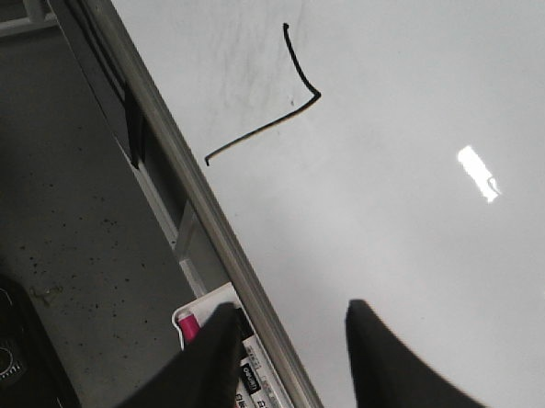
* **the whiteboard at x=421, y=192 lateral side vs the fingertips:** right
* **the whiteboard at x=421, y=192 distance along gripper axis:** 146 millimeters
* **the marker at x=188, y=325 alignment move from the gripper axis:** left: 103 millimeters, then down: 188 millimeters
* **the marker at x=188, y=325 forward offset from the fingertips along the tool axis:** 275 millimeters
